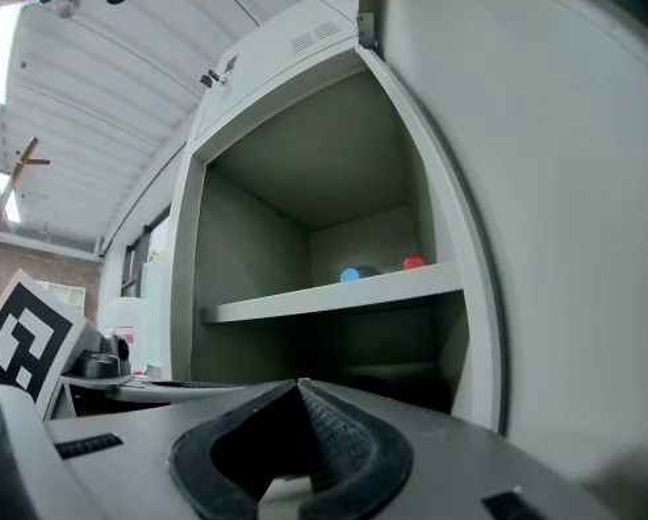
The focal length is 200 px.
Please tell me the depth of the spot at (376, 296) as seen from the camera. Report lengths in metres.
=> 0.145 m
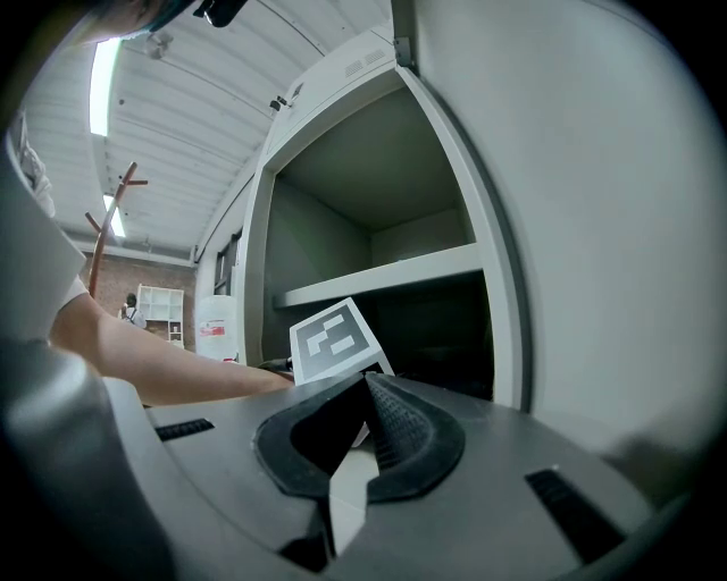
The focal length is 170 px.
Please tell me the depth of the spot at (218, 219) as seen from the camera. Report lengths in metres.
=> 1.988 m
